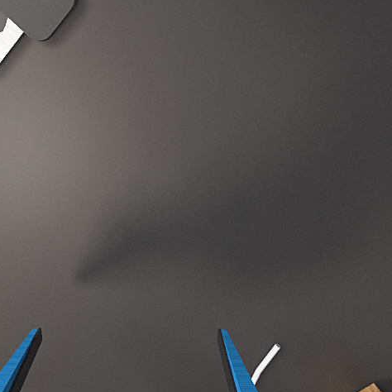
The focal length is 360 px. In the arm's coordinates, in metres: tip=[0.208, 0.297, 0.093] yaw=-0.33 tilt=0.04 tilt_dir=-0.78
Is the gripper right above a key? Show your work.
Key: at (22, 22)
Going straight down, the gripper lands at: (132, 288)
Offset right in the picture ~ -0.040 m
Offset up in the picture ~ 0.123 m
Picture right, in the arm's axes = (cos(yaw), sin(yaw)) = (cos(-0.33), sin(-0.33)) = (0.946, -0.324)
Picture up, in the arm's axes = (-sin(yaw), cos(yaw)) = (0.324, 0.946)
Move = offset right * picture right + offset up * picture up = -0.040 * (0.946, -0.324) + 0.123 * (0.324, 0.946) = (0.002, 0.129) m
Target = tip + move = (0.208, 0.297) + (0.002, 0.129) = (0.210, 0.426) m
Distance to move = sqrt(0.002**2 + 0.129**2) = 0.129 m
Lined up (within 0.02 m)? 0.129 >= 0.02, so no
